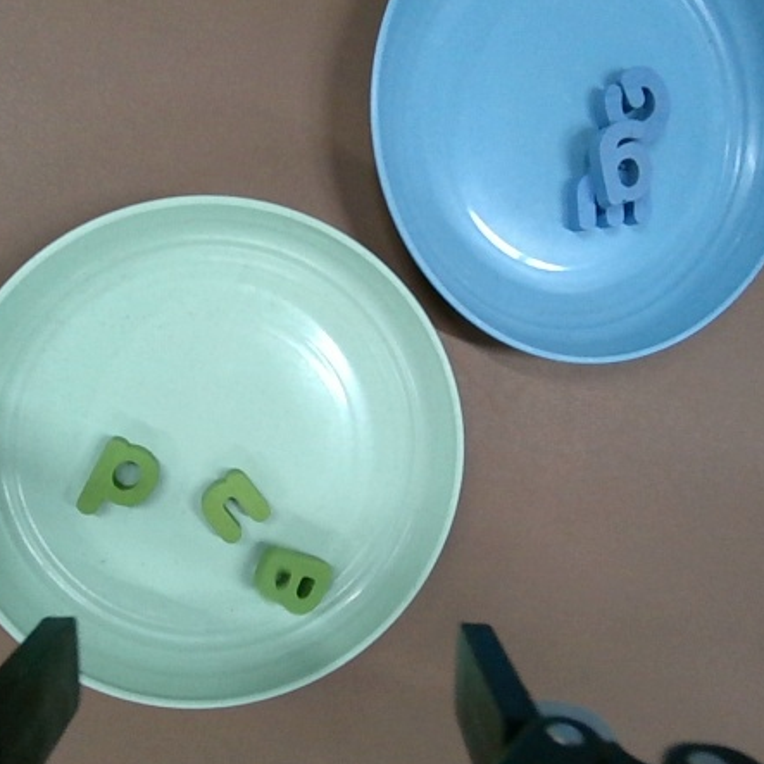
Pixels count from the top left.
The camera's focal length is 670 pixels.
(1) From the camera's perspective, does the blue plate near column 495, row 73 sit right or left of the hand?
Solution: right
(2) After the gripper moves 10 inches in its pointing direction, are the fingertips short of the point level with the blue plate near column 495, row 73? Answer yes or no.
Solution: no
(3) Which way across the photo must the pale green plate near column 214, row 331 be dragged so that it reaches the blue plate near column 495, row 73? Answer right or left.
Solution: right
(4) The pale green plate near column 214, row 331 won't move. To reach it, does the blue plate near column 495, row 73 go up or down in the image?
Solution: down
